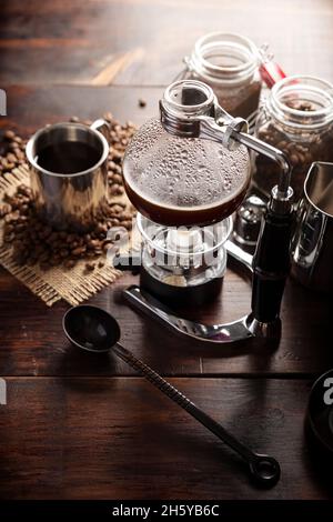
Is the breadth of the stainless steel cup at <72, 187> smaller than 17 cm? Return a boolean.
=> true
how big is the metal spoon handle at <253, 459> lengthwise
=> About 13.4 cm.
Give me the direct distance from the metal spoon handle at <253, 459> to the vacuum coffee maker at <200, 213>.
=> 16.4 cm or so.
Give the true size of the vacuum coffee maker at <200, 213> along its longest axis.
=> That's around 17.7 cm.
